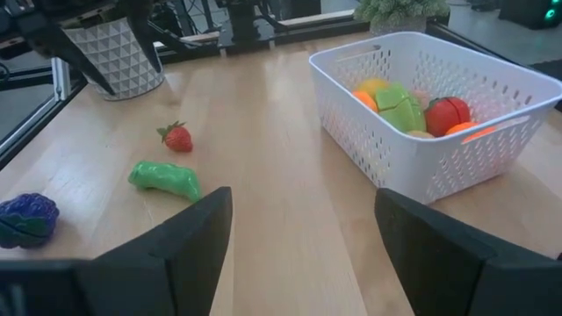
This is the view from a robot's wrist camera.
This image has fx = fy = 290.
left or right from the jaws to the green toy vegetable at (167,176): left
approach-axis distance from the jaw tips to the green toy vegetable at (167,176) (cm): 17.1
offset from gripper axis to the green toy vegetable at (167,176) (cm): left 12.7, down 6.8
